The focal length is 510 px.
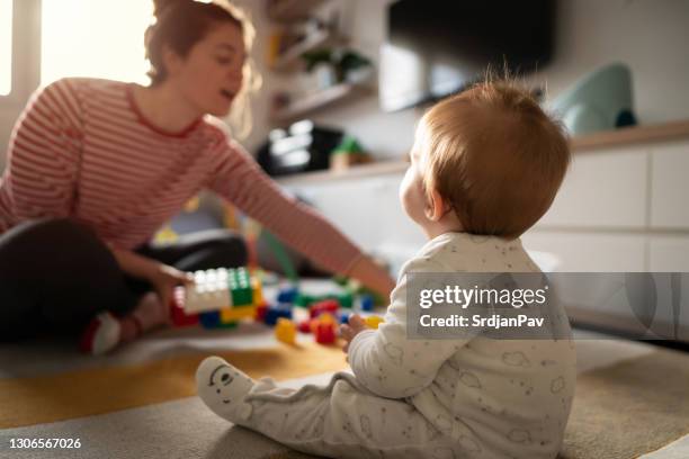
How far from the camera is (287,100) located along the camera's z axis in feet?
9.46

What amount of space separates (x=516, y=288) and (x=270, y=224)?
67 cm

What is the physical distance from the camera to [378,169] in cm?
175

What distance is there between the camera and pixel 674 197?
1007mm

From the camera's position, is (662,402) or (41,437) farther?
(662,402)

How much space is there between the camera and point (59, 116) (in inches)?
33.7

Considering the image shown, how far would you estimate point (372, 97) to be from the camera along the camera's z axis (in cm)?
228

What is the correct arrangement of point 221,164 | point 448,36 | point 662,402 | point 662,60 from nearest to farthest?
point 662,402
point 221,164
point 662,60
point 448,36

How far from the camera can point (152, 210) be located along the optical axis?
40.2 inches

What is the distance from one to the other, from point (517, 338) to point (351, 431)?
0.18 metres

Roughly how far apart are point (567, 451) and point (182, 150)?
0.80m

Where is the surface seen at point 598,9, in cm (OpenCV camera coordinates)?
(69, -59, 138)

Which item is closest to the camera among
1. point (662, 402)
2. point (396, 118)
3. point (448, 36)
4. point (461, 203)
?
point (461, 203)

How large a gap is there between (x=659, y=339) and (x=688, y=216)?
564 millimetres

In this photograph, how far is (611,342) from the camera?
1.02 m

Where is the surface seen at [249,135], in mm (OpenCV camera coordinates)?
(-538, -531, 2896)

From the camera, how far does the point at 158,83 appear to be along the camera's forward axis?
3.00 ft

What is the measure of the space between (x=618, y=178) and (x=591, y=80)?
0.27 metres

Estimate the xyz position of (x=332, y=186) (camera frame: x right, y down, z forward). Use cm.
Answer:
(-5, -18, 210)

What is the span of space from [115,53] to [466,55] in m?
1.25

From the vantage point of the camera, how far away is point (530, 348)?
442mm

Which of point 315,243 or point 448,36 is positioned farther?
point 448,36

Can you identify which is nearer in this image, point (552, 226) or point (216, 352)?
point (216, 352)
